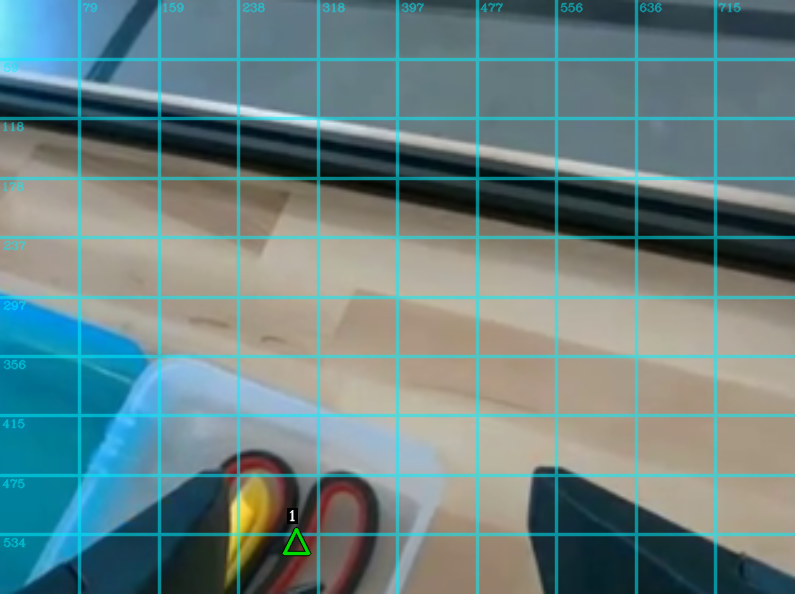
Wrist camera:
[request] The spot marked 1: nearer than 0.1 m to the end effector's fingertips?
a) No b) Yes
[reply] a) No
